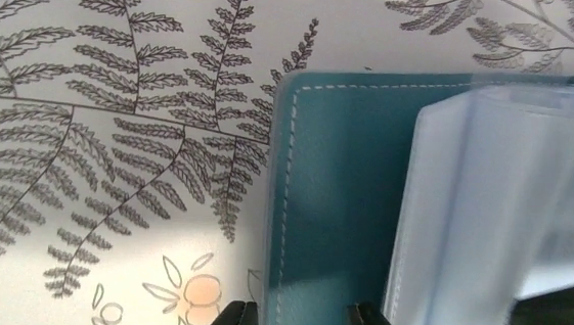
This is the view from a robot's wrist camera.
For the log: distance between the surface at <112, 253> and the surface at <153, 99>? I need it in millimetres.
41 mm

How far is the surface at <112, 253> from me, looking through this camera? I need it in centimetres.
11.3 cm

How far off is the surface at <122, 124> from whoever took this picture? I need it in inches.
4.1 in

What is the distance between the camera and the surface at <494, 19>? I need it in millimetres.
124 mm

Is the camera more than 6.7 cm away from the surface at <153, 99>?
yes

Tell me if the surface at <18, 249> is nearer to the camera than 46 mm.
no

